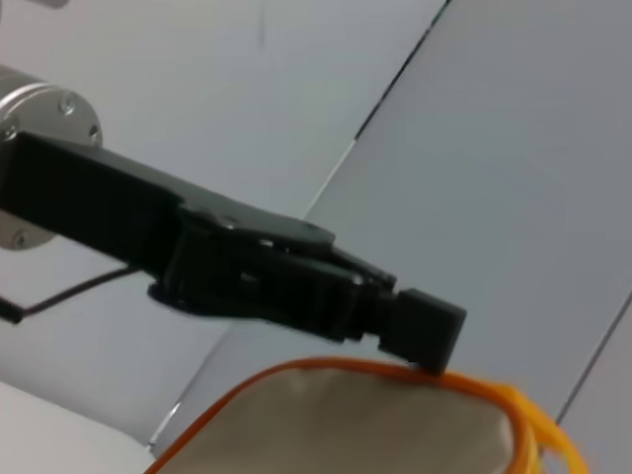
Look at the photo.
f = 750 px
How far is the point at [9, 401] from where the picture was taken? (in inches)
26.3in
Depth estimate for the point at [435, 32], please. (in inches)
34.0in
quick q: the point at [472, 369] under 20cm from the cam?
No
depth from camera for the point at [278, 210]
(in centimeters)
83.8cm
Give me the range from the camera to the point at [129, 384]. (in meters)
0.803m
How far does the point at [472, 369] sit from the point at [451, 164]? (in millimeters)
225mm
